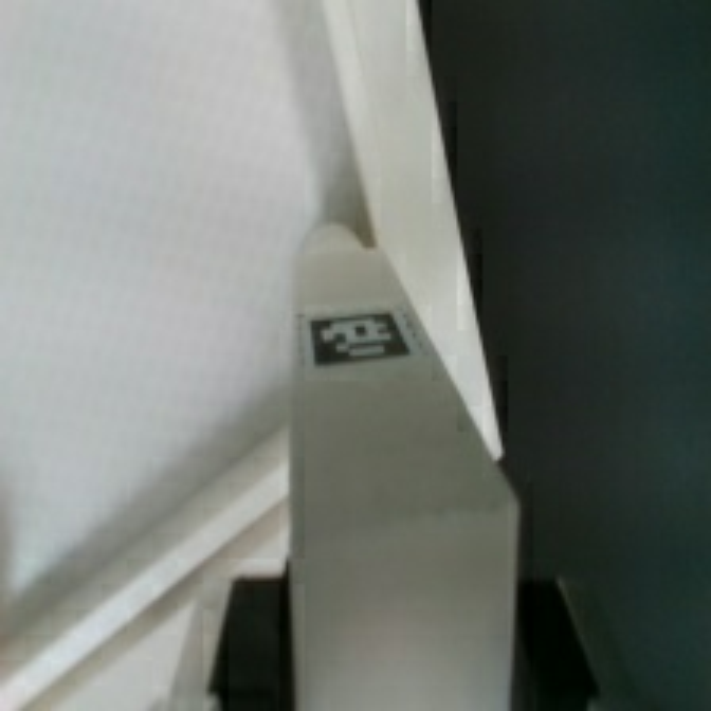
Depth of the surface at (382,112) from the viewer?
The z-distance from the camera to the surface at (382,112) is 16.5 cm.
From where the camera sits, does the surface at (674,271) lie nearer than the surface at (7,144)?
No.
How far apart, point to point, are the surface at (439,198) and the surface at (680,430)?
Taking depth into account, the surface at (439,198) and the surface at (680,430) are 13.7 cm apart.
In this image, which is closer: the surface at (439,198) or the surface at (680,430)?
Of the surface at (680,430) and the surface at (439,198), the one nearer the lens is the surface at (439,198).
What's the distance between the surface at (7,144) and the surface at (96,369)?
A straight line from the surface at (7,144) to the surface at (96,369) would be 5.3 cm long.
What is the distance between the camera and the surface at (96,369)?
From the look of it, the surface at (96,369) is 19.1 cm from the camera.
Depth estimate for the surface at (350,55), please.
The surface at (350,55) sits 16.2 cm from the camera.
